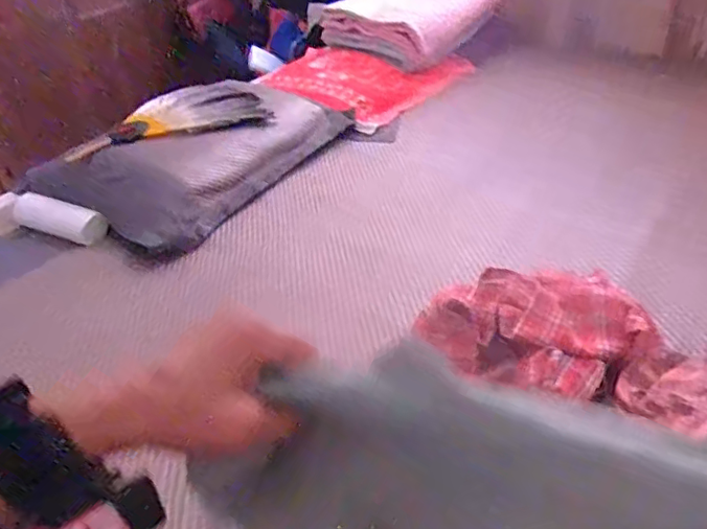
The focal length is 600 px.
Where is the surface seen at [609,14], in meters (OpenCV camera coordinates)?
(0.730, -0.716, 1.796)

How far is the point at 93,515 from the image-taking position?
0.287 metres

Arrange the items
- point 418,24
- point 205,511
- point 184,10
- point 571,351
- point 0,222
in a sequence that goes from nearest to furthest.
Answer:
point 205,511
point 571,351
point 0,222
point 418,24
point 184,10

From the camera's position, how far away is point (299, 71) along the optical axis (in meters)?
1.631

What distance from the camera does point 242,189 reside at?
1.133 m

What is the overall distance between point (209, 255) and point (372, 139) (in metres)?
0.493

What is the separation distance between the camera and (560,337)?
2.252ft

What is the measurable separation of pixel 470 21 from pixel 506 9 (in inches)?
7.98

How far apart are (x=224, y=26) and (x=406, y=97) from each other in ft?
4.768

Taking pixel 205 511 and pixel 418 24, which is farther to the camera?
pixel 418 24

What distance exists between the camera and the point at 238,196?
1128 mm

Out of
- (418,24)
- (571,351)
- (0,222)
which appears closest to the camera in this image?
(571,351)

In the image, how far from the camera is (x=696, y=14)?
5.449 ft

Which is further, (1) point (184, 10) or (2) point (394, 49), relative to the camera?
(1) point (184, 10)

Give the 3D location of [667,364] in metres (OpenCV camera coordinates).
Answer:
(0.351, 0.113, 0.687)

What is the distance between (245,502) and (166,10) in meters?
2.645

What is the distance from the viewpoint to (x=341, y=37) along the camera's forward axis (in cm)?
166.9

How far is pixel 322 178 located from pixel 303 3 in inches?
54.52

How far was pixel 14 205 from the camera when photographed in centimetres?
103.4

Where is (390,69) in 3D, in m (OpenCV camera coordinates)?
(0.096, -0.518, 1.629)

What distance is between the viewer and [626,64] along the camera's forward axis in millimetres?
1746

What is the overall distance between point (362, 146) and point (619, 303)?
75.4 cm

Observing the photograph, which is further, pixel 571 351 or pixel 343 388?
pixel 571 351
